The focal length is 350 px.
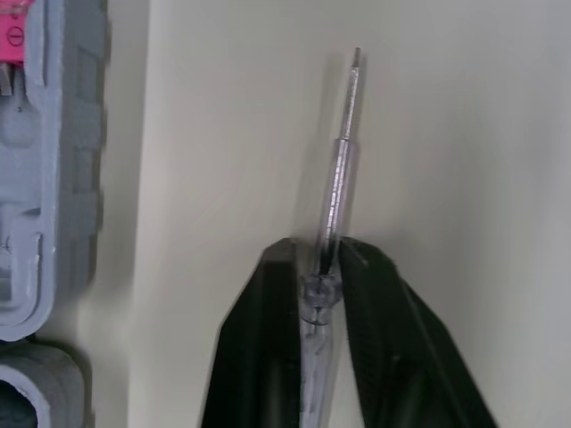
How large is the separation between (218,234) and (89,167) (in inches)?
1.56

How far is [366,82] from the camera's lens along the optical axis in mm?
94

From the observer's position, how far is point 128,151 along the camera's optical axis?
0.100m

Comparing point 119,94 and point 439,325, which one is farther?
point 119,94

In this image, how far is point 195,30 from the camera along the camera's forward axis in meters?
0.095

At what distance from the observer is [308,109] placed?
9.6 centimetres

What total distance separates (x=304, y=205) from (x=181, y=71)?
0.050 meters

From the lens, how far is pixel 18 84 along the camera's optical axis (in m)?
0.094

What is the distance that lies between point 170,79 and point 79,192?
0.039m

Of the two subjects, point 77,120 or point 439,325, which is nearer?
point 439,325

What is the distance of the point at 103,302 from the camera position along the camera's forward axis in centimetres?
10.6

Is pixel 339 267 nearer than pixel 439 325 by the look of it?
No

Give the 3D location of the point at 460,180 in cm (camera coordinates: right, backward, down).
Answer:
(4.7, -9.4, -0.9)

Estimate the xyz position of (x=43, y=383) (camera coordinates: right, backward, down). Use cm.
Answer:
(-6.3, -9.1, 4.4)

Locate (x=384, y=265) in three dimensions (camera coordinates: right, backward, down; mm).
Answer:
(22, -81, 12)

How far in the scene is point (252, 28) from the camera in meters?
0.095

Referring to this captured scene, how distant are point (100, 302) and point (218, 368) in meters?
0.064

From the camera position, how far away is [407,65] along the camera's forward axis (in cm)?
9.2

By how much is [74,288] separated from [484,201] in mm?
113

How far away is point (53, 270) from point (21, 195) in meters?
0.027

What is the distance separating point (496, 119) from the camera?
0.092m
